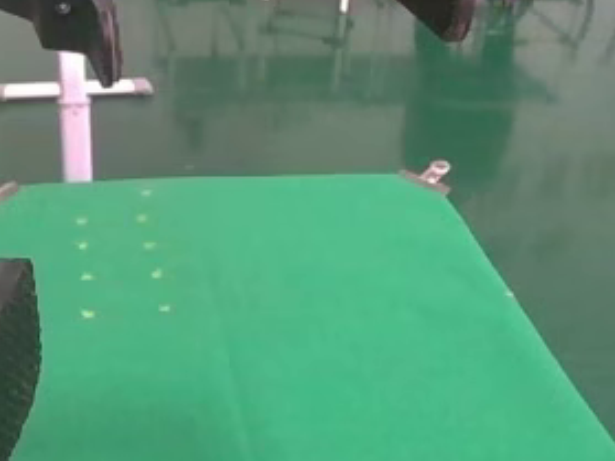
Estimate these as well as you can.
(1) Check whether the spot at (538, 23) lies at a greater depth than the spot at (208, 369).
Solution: Yes.
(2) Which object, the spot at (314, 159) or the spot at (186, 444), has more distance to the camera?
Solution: The spot at (314, 159).
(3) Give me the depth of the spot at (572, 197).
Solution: 2.58 metres.
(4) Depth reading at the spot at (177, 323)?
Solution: 0.99 metres.
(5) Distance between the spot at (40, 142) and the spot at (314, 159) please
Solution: 0.74 metres.
